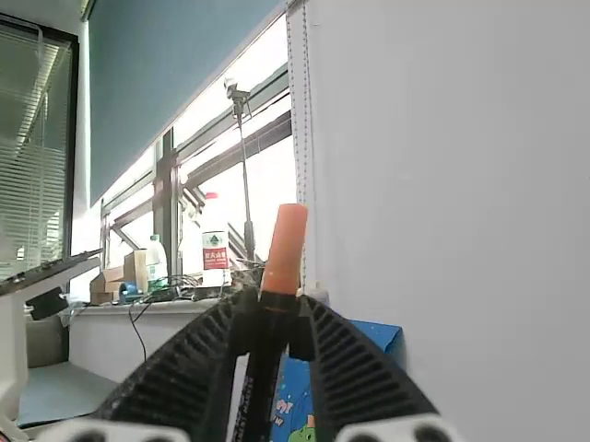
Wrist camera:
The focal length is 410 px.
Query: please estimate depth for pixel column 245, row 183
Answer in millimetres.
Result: Approximately 1121 mm.
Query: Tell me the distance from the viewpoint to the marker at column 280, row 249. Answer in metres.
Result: Approximately 0.119 m.
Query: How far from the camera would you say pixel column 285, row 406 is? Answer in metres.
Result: Approximately 0.575 m.
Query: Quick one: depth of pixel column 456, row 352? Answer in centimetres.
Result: Approximately 47.8 cm.
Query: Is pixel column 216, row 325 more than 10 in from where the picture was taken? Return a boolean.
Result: False
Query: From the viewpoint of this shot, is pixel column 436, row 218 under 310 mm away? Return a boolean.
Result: False
